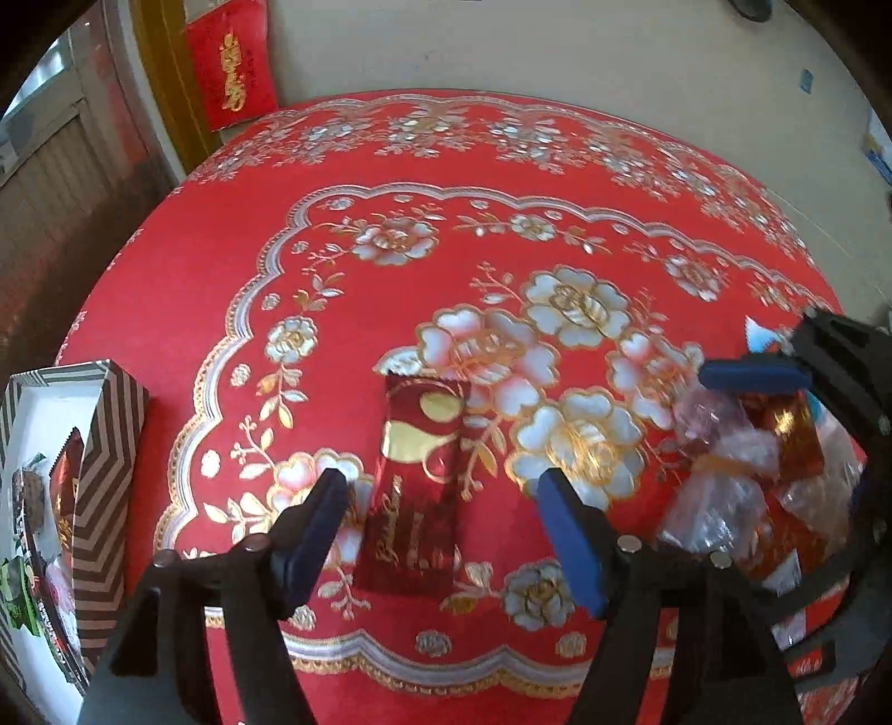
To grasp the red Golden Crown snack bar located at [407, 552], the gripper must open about 3 centimeters.
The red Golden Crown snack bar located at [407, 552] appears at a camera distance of 11 centimeters.
